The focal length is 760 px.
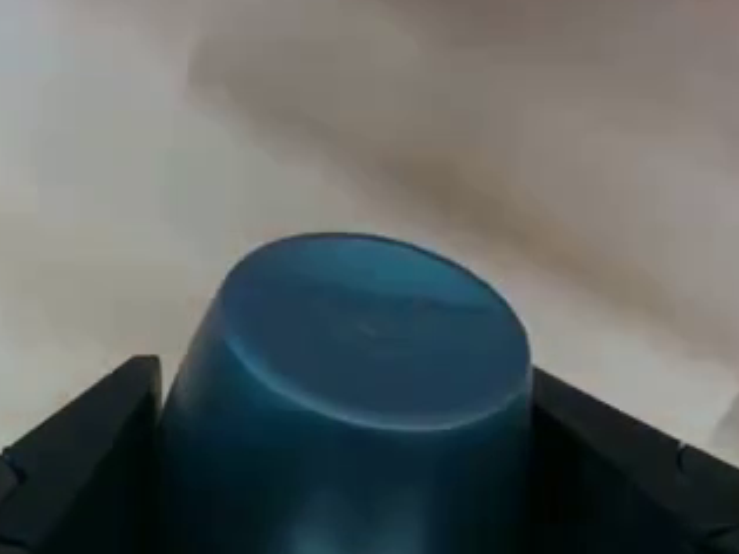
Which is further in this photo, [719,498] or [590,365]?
[590,365]

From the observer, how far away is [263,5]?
183 mm

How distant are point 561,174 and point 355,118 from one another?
50 millimetres

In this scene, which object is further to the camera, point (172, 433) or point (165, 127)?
point (165, 127)

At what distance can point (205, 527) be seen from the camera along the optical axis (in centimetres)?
7.8

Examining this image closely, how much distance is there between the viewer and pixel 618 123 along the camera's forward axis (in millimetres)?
183

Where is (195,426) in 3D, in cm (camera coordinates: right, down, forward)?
(-1.8, 1.6, 7.8)

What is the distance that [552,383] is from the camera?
0.322 ft

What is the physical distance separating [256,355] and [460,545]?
0.092 feet

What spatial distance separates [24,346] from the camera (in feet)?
0.660

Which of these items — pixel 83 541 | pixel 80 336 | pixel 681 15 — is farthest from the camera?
pixel 80 336

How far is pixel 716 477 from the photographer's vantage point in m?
0.074

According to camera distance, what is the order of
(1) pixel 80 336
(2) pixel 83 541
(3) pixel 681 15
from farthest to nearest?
(1) pixel 80 336
(3) pixel 681 15
(2) pixel 83 541

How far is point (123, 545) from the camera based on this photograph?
78mm

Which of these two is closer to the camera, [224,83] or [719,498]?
[719,498]

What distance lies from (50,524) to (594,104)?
0.157m

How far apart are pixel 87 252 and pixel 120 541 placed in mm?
133

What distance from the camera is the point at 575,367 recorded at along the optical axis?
0.633 feet

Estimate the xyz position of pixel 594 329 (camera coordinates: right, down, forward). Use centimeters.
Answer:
(5.2, 1.3, 19.1)

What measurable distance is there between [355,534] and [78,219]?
14.9cm

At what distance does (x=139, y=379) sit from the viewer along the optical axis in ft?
0.305

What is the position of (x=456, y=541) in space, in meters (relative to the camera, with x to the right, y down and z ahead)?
(0.008, 0.026, 0.078)
